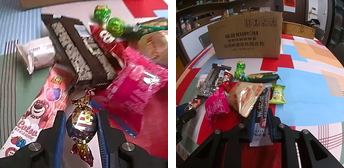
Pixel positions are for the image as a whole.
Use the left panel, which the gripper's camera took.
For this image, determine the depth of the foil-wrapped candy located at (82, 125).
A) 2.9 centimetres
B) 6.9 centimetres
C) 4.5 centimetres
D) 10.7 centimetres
D
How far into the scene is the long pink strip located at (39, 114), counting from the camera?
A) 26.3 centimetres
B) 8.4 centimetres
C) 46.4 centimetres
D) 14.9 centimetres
D
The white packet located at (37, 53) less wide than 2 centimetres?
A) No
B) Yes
A
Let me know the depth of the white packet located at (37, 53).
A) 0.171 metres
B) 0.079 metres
A
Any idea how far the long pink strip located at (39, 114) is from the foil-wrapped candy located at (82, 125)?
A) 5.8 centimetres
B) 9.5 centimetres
A
